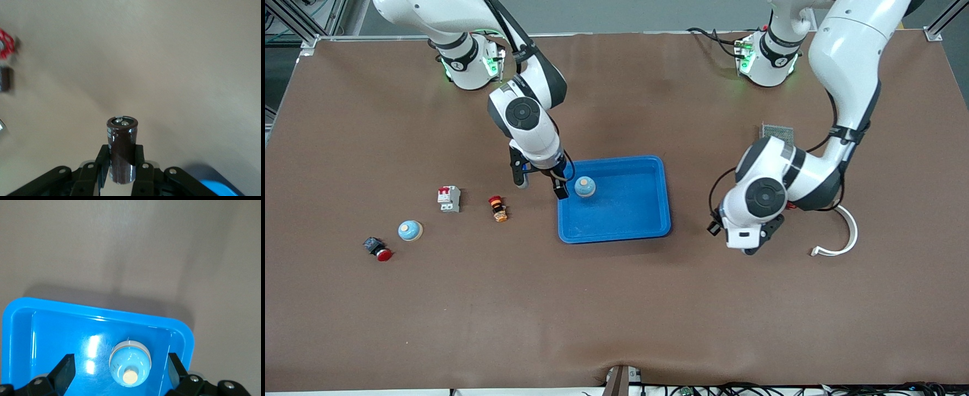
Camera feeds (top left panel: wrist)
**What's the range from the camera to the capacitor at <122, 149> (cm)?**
Somewhere near 14.2 cm.

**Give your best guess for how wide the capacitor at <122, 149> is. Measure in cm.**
2.4 cm wide.

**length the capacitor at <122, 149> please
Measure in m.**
About 0.065 m.

